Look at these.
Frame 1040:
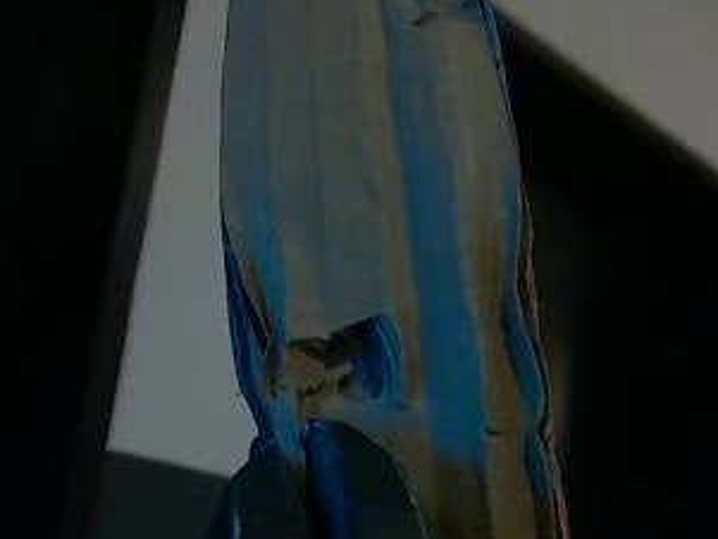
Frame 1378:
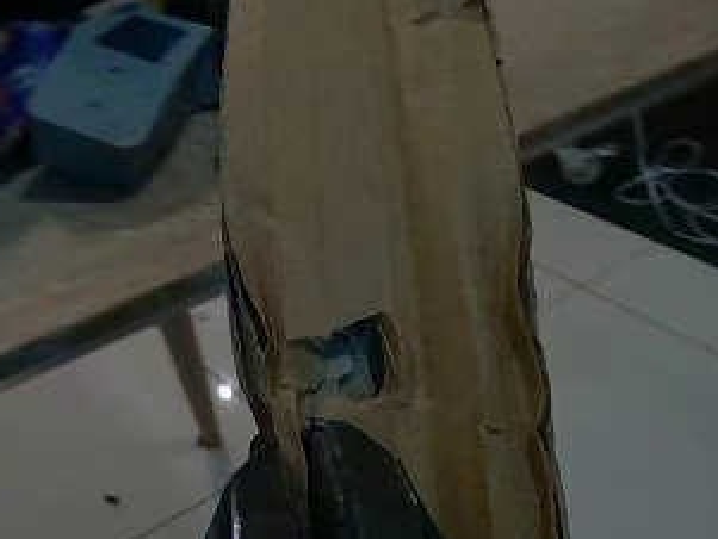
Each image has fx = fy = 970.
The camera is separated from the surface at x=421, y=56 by 15.1 centimetres.
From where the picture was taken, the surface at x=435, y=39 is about 15.2 centimetres away.
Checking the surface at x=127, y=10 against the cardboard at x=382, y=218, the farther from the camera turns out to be the surface at x=127, y=10.
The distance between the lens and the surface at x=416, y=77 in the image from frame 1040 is 13.9 centimetres.
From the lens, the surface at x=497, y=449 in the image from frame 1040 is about 11.5 centimetres away.
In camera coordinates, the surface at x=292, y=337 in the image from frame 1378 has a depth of 12.8 centimetres.
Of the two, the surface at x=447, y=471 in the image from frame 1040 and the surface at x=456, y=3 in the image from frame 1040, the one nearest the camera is the surface at x=447, y=471 in the image from frame 1040.
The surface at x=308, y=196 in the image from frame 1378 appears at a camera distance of 13.8 centimetres.
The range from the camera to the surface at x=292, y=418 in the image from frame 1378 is 12.3 centimetres.
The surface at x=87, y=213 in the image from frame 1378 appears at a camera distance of 34.8 centimetres.
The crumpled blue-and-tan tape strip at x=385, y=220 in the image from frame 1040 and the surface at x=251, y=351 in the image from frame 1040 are 2.4 centimetres apart.
